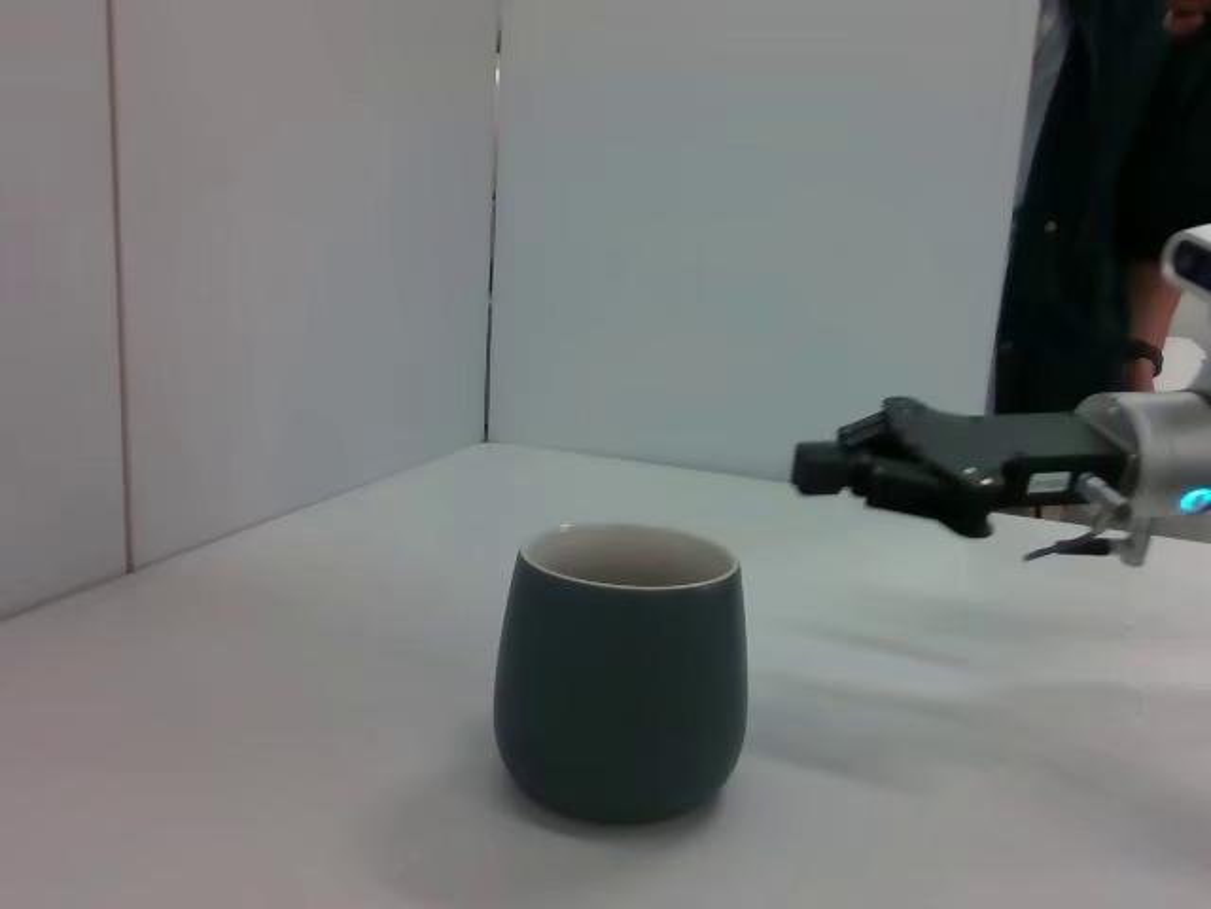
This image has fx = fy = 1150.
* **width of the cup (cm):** 9.1
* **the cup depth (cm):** 39.0
